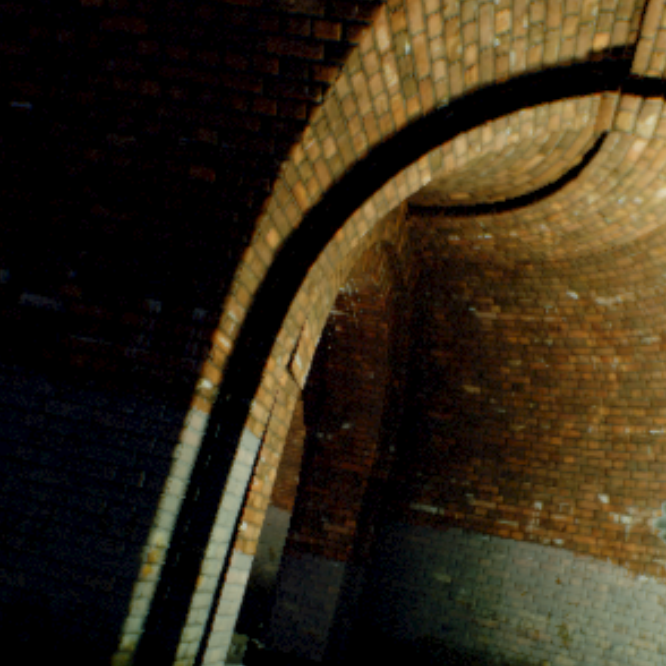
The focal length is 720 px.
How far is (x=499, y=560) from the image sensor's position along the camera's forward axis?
7691mm

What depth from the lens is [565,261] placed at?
6721 millimetres

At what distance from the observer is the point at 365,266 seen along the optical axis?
6.31 meters

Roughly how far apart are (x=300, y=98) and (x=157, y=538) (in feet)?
7.77

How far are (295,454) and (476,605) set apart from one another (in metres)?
6.78

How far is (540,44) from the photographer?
4.25 m

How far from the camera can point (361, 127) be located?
4.28 m

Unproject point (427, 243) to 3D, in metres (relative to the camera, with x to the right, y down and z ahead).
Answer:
(0.91, -0.79, 7.02)

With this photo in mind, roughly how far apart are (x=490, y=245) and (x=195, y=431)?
12.1ft

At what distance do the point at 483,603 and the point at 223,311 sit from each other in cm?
522

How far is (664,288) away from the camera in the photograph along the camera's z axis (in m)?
6.25

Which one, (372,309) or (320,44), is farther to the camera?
(372,309)

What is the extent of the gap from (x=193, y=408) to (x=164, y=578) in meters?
0.94

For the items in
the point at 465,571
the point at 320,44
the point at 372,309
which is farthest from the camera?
the point at 465,571

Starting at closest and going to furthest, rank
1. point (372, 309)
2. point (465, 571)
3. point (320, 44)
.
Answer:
point (320, 44) < point (372, 309) < point (465, 571)

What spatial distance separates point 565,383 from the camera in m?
7.57

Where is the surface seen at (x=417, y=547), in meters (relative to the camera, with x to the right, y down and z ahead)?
(0.99, 2.52, 8.15)

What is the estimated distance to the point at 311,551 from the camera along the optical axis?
25.6 feet

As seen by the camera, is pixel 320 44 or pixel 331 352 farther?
pixel 331 352

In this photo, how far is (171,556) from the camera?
3.92m

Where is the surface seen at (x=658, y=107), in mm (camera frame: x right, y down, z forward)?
(1871, -1260, 4248)

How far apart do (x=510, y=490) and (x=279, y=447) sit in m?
4.21
